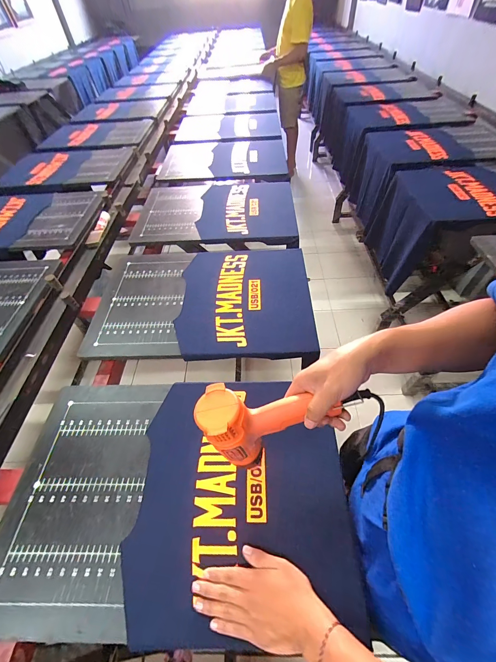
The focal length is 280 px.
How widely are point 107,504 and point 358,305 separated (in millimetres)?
1896

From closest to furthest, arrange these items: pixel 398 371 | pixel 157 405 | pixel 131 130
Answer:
pixel 398 371
pixel 157 405
pixel 131 130

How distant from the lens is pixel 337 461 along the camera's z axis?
1.808 feet

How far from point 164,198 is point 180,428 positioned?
103.4 centimetres

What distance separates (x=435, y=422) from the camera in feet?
1.04

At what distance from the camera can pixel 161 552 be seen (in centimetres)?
45.3

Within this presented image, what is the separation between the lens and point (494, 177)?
1.24 metres

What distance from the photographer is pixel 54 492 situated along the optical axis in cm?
51.9

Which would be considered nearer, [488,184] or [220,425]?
[220,425]

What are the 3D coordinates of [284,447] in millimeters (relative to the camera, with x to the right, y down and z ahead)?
(72, 229, 555)

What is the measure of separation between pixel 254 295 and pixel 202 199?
0.64 m

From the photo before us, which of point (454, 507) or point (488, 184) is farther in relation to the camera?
point (488, 184)

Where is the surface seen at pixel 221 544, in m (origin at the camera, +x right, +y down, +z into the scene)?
(-0.043, 0.346, 0.458)

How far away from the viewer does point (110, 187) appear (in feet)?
4.52

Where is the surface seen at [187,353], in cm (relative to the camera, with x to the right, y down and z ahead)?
(-15.0, 5.6, 70.0)

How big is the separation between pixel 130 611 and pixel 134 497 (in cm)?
14.8

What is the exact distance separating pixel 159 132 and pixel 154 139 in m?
0.06

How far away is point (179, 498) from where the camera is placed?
1.646 feet

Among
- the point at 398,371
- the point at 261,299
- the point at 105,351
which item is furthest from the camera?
the point at 261,299

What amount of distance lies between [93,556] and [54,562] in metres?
0.06

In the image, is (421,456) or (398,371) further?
(398,371)

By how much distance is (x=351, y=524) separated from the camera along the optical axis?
1.604 ft

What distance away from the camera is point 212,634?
0.39 metres
